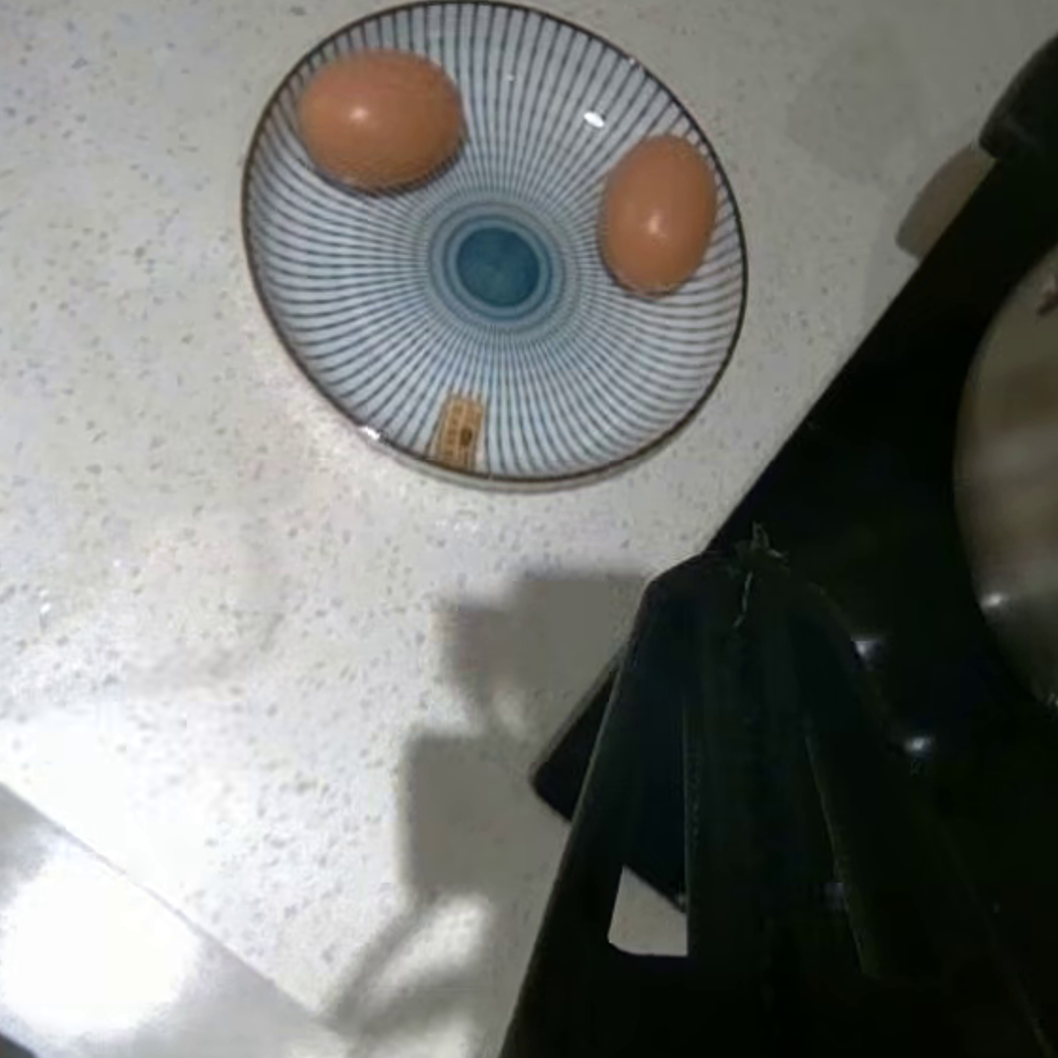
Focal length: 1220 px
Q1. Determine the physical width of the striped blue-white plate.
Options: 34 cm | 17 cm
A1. 17 cm

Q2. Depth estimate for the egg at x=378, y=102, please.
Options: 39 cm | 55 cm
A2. 39 cm

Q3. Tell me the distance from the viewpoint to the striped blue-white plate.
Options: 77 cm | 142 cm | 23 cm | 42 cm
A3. 42 cm

